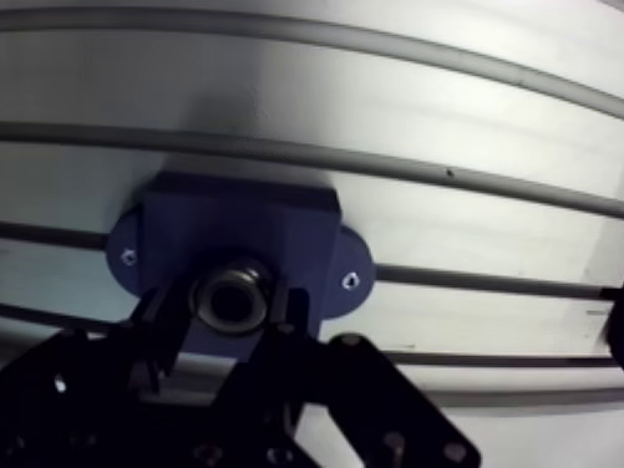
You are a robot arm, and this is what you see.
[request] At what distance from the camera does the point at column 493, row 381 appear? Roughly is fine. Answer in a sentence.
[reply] From the viewpoint of this photo, the point at column 493, row 381 is 10 in away.
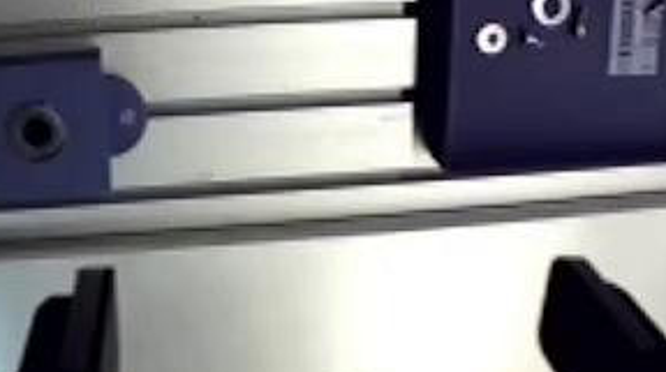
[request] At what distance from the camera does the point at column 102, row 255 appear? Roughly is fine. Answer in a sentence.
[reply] From the viewpoint of this photo, the point at column 102, row 255 is 20 in away.
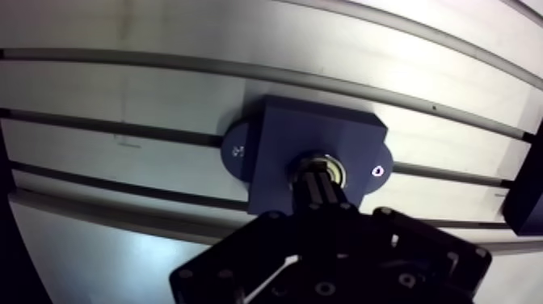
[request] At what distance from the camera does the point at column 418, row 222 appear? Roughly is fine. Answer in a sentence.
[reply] From the viewpoint of this photo, the point at column 418, row 222 is 5 in away.
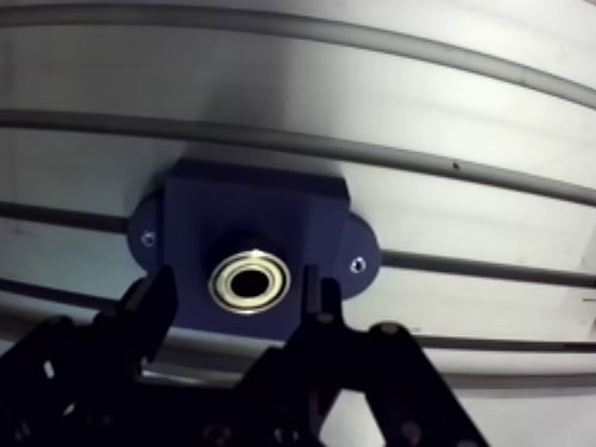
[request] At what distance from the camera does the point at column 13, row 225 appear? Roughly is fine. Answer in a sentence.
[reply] From the viewpoint of this photo, the point at column 13, row 225 is 8 in away.
